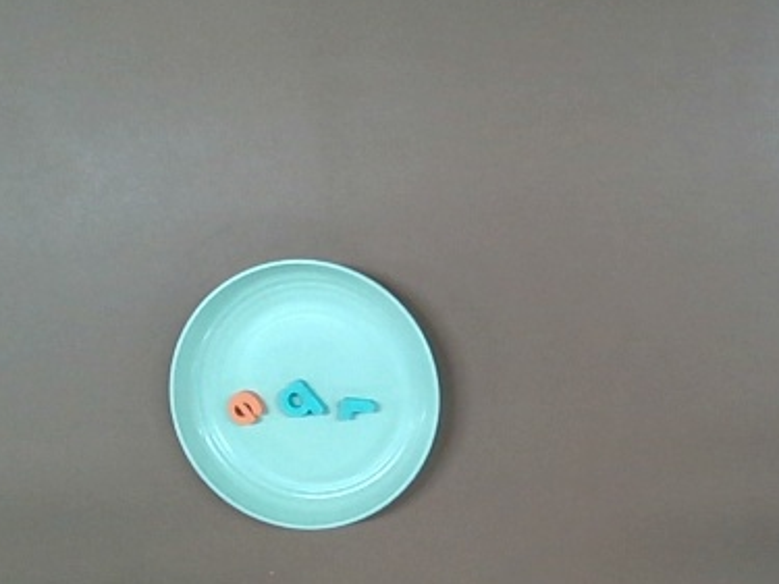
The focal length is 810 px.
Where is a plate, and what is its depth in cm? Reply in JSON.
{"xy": [302, 350], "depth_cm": 59.9}
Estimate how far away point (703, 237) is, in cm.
57.6
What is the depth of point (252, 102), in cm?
57.9
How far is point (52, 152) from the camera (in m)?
0.592
